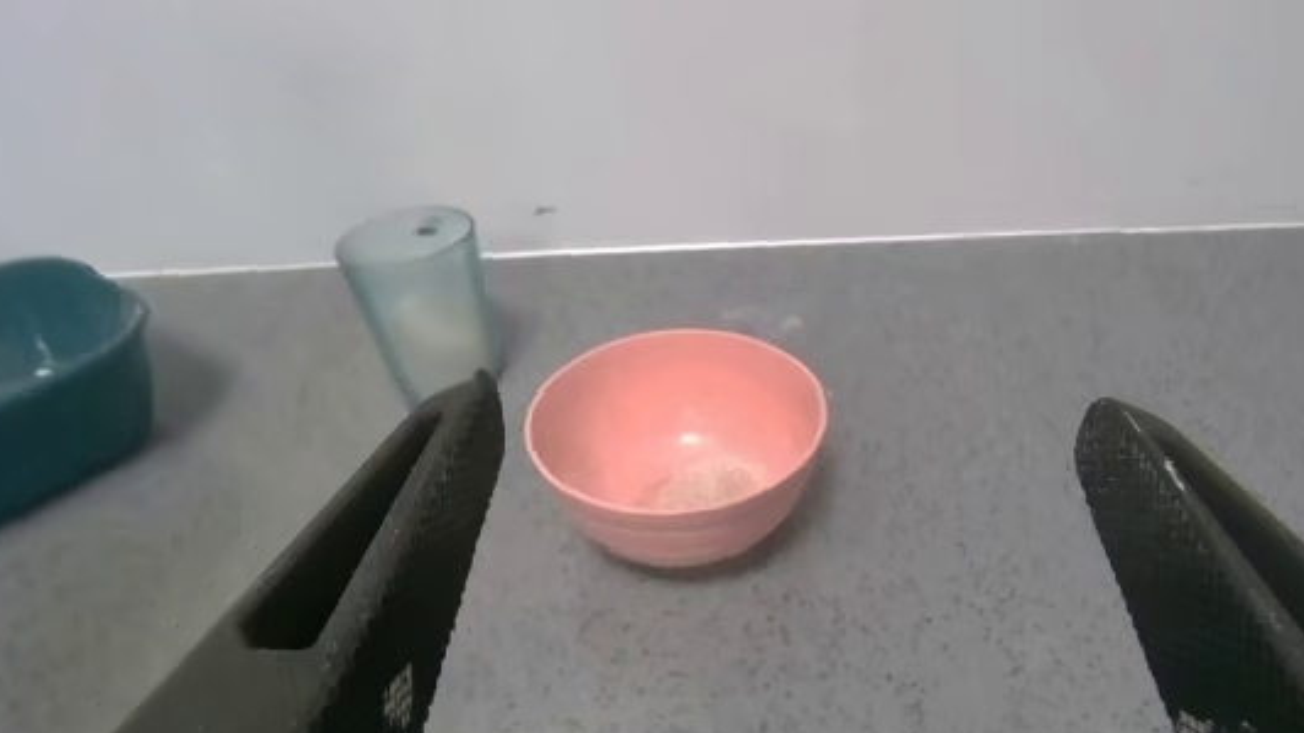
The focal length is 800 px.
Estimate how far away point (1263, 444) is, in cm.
46.2
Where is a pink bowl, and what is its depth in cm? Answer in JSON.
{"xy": [675, 447], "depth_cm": 46.2}
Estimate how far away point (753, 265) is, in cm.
66.7
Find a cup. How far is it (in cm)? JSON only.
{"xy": [417, 292], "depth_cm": 47.4}
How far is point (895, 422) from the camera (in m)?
0.495
